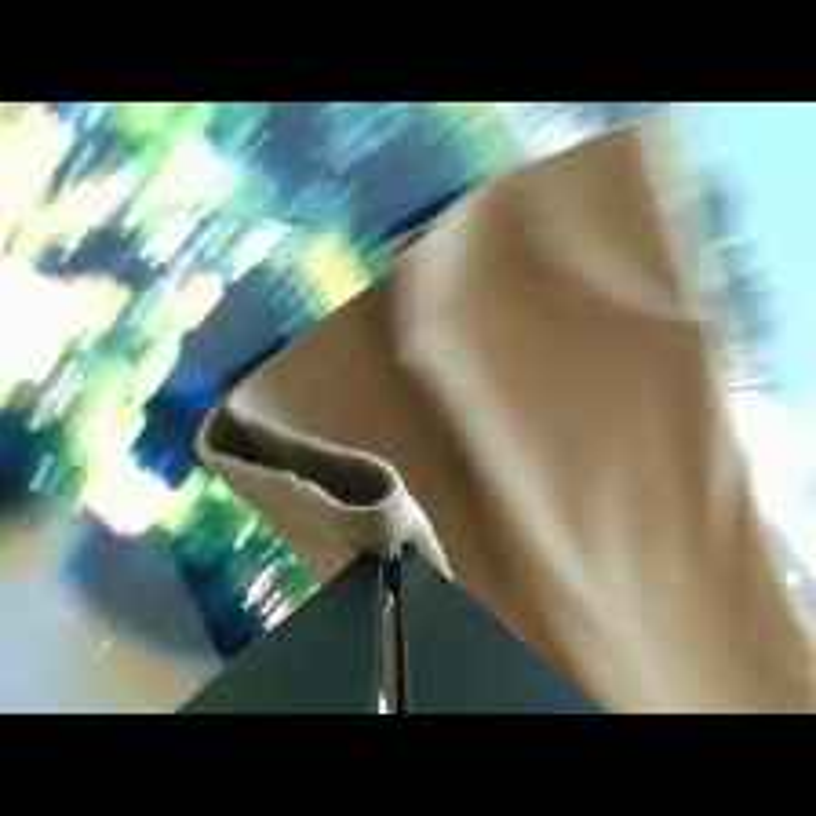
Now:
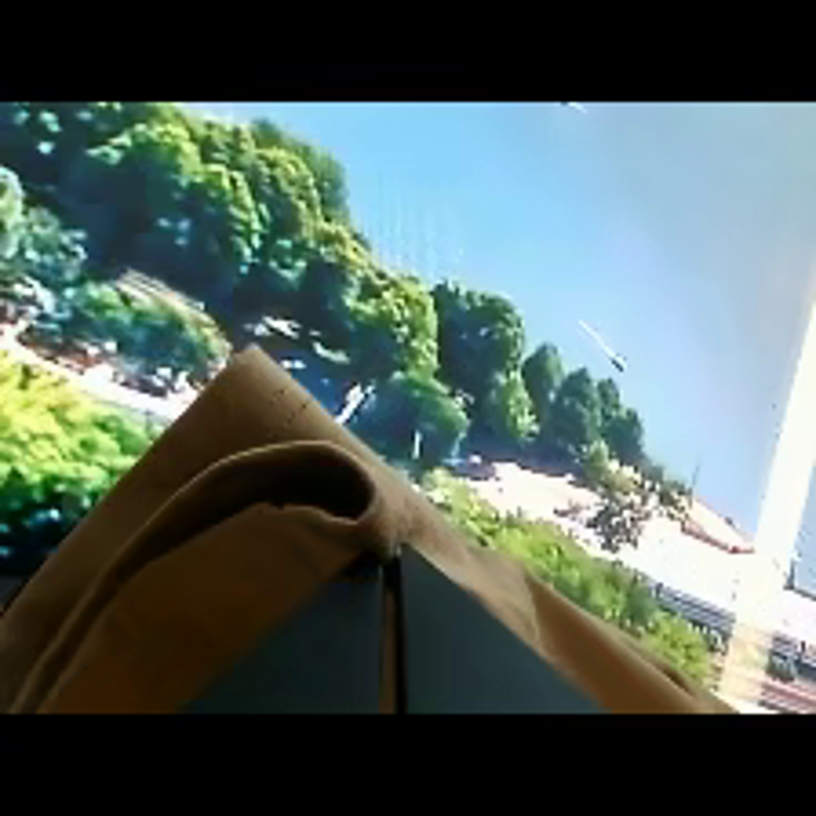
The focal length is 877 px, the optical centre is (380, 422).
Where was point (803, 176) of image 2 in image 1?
out of view
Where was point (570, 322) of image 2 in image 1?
[778, 236]
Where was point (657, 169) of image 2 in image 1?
out of view
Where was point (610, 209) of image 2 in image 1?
out of view
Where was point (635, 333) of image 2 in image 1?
[811, 265]
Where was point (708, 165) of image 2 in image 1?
out of view
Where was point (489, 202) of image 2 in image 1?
[764, 135]
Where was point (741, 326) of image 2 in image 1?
out of view
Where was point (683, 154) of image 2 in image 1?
out of view
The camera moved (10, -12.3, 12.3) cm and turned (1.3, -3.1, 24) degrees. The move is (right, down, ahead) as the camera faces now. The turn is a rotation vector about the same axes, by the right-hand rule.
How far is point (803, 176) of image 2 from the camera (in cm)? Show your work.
In image 1: out of view, so can't triangulate
Depth ~ 34.2 cm
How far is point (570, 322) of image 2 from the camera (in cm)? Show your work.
In image 1: (778, 236)
Lens distortion: small
With the camera's turn undone = (778, 236) rotated by (-1.3, 3.1, -24) degrees = (723, 94)
Shift in y = 94 - 322 = -228 px
Pixels from centre = 94 - 422 = -328 px
Depth = (focal length * move down - pixels from centre * move ahead) / shift = (877 * (-12.3) - (-328) * 12.3) / (-228) = (-10787.1 - (-4034.4)) / (-228) = -6752.7 / (-228) = 29.6 cm
